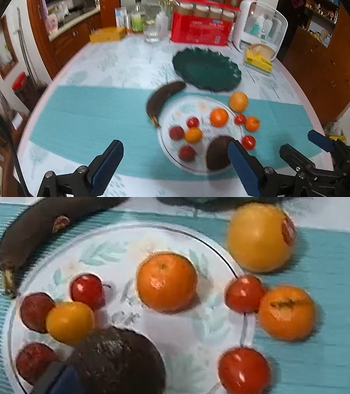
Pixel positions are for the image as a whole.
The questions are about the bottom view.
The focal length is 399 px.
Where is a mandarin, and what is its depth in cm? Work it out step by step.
Location: (287, 312)
Edges: (258, 305), (316, 321)
Apparent size = √((316 − 258)² + (321 − 305)²) = 60 px
Physical size ≈ 4.1 cm
Distance = focal length × physical size / apparent size = 399 × 4.1 / 60 = 27.3 cm
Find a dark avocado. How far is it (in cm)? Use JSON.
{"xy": [120, 383], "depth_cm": 21.4}
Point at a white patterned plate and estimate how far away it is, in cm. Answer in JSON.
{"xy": [201, 350], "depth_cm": 27.8}
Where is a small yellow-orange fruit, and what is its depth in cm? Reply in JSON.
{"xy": [69, 322], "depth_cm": 26.6}
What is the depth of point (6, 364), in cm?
26.9
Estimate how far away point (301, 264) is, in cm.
32.8
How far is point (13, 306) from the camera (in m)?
0.306
